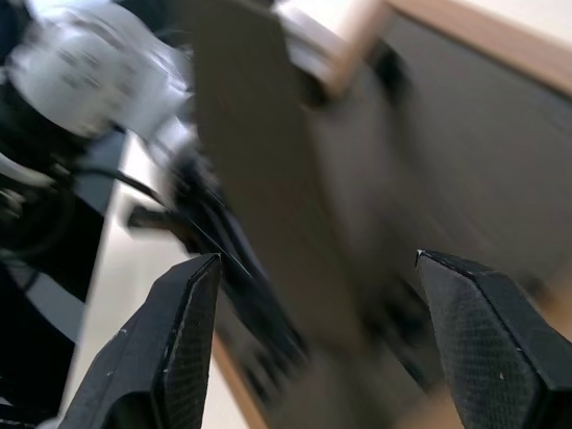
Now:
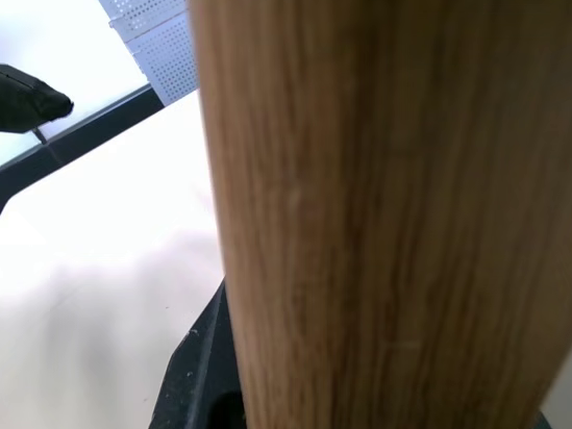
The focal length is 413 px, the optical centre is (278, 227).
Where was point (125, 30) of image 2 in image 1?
out of view
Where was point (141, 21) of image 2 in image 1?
out of view
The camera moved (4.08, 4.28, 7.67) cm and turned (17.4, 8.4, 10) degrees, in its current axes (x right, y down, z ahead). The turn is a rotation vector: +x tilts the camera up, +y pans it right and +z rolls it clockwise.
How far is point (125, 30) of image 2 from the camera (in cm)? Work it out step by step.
Match in image 1: out of view, so can't triangulate
Depth ≈ 79.8 cm
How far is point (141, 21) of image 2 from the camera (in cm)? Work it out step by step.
Match in image 1: out of view, so can't triangulate
Depth ≈ 79.5 cm
